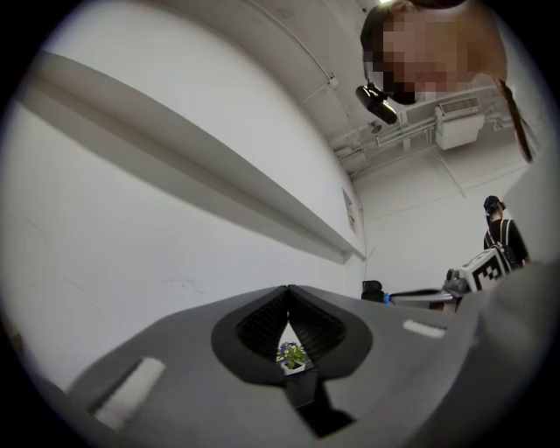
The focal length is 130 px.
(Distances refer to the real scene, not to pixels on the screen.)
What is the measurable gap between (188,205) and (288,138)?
0.67m

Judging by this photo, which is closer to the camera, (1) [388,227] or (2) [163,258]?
(2) [163,258]

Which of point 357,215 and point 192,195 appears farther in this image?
point 357,215

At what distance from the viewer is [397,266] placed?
1.44 m

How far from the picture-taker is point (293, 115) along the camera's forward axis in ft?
3.19

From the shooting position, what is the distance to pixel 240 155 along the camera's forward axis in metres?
0.40

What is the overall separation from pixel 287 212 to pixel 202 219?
1.419 ft

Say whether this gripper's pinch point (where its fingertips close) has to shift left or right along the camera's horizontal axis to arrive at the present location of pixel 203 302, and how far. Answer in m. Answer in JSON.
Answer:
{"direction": "left", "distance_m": 0.262}

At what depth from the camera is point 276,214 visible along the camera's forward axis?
28.66 inches

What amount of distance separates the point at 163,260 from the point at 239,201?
36.9cm

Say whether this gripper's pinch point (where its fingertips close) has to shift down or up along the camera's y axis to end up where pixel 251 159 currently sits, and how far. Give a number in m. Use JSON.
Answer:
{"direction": "up", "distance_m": 0.279}

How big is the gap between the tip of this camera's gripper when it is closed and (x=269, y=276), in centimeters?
51.7

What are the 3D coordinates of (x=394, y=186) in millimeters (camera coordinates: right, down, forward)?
(1895, -614, 1805)

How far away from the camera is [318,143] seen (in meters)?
1.29

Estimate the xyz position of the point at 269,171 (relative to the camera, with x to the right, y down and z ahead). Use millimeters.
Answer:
(-51, -206, 500)

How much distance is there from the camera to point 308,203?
0.68m

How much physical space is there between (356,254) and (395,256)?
73.3cm

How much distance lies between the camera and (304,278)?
2.527 feet

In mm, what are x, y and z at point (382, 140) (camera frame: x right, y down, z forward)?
(1585, -1309, 1583)

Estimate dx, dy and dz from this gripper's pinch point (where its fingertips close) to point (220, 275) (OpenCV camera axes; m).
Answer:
(-0.228, 0.131, 0.308)

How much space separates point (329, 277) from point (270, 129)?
1138 mm

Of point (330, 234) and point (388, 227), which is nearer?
point (330, 234)

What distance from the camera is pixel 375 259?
5.487 ft

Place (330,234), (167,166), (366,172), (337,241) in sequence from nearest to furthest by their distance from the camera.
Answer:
(167,166) → (330,234) → (337,241) → (366,172)

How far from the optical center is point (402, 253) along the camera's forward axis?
1449 mm

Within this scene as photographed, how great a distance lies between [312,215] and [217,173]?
524 mm

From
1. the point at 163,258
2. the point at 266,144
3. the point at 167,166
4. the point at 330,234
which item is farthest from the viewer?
the point at 330,234
